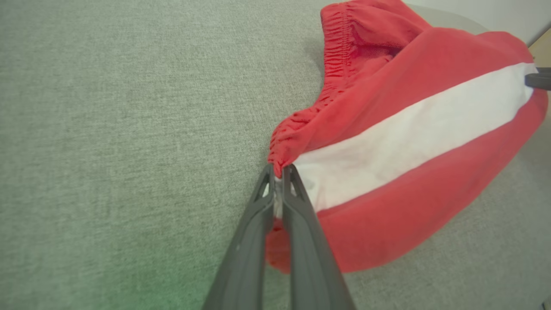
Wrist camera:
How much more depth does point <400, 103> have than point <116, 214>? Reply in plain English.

Something like 1.8 in.

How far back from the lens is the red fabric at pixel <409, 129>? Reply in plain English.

I'd estimate 5.4 in.

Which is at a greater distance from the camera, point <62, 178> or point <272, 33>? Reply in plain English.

Looks like point <272, 33>.

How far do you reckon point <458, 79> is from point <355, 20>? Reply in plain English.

Around 3.6 in, point to point.

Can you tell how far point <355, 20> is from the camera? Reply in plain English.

It's roughly 6.1 in from the lens.

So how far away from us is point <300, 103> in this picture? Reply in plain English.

Close to 5.9 in.

